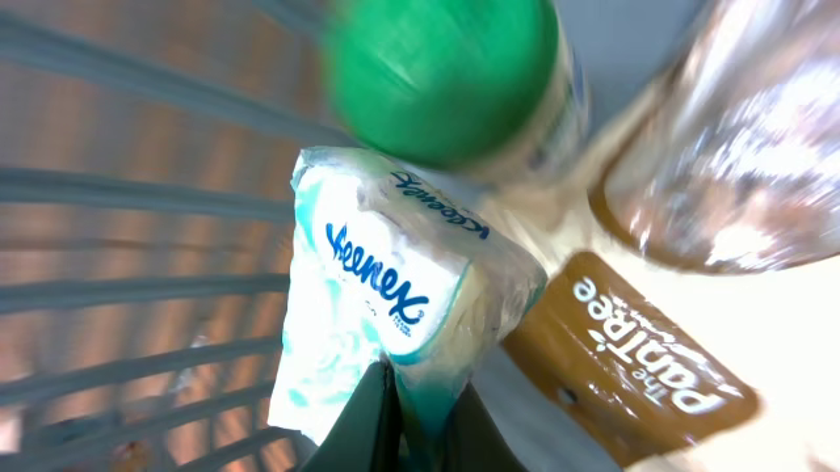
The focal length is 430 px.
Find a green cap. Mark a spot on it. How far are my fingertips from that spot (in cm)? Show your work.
Where the fingertips would meet: pixel (417, 388), depth: about 9.5 cm
Green cap: pixel (441, 63), depth: about 11.5 cm
Forward = object depth - fingertip depth = 11.5 - 9.5 = 2.0 cm
Right of the fingertips: about 0.6 cm
Down from the fingertips: about -8.1 cm
Straight-line distance = sqrt(forward^2 + right^2 + down^2) = sqrt(2.0^2 + 0.6^2 + (-8.1)^2) = 8.4 cm
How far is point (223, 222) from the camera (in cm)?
16.1
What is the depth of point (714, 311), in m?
0.130
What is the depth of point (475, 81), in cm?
11.3
